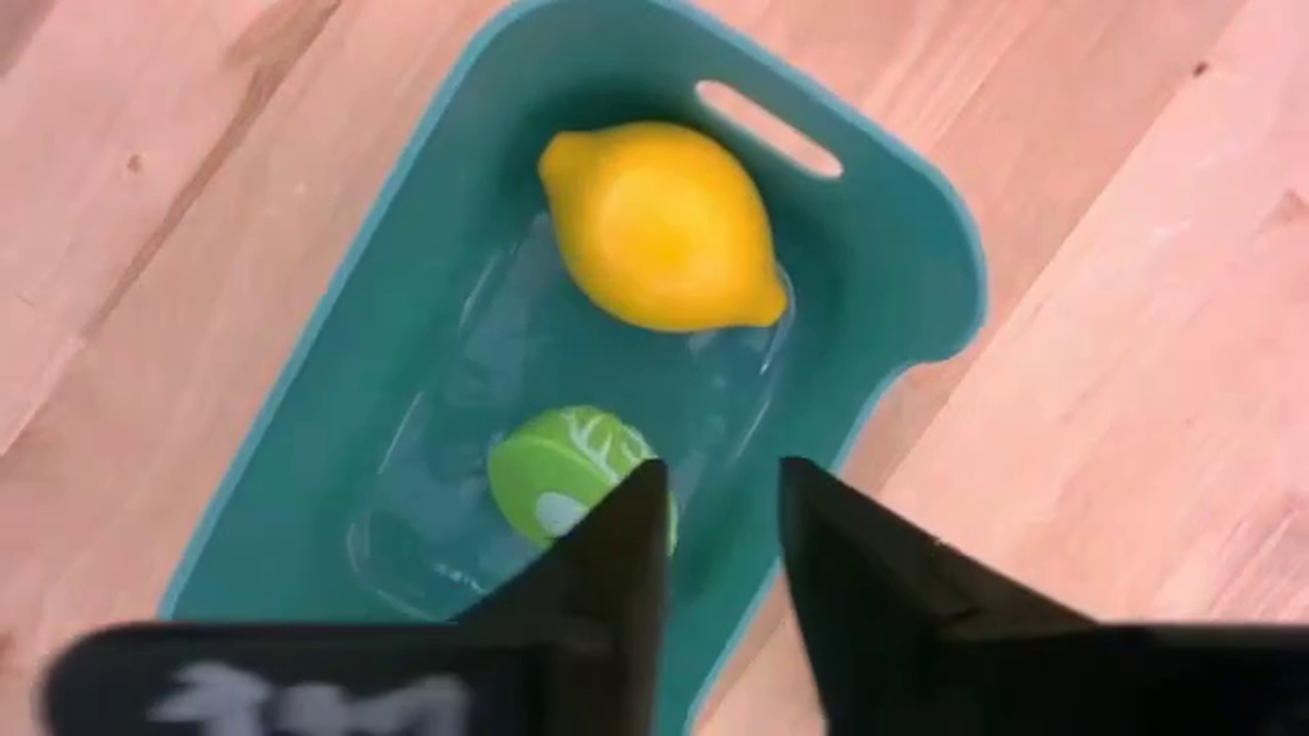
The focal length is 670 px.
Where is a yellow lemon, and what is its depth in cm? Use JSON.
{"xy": [657, 205], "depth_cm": 12.9}
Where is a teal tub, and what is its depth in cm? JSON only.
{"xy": [457, 340], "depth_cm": 16.5}
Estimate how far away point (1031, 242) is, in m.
0.184
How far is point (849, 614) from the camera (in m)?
0.076
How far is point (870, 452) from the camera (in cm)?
18.6
